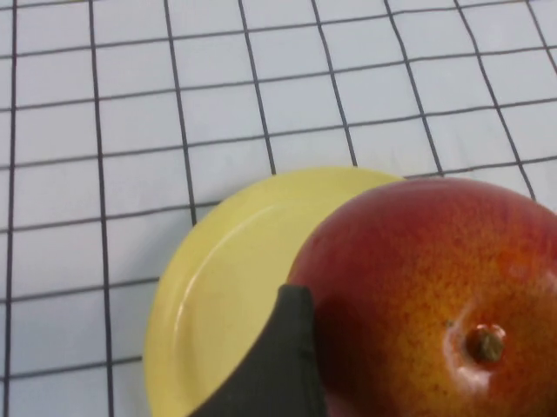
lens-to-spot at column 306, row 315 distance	9.6 centimetres
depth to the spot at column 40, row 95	32.1 centimetres
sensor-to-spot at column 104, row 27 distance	34.3 centimetres
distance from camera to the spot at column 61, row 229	28.6 centimetres
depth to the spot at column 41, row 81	32.5 centimetres
